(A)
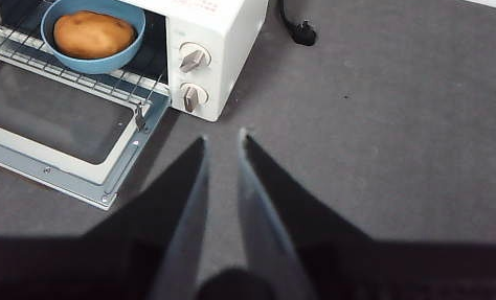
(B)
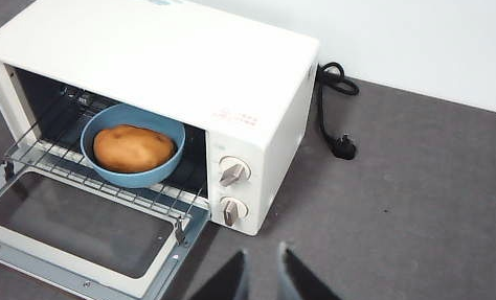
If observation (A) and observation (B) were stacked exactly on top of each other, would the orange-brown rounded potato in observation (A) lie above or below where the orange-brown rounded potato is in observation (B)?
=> above
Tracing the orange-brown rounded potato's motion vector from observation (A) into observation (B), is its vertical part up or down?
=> down
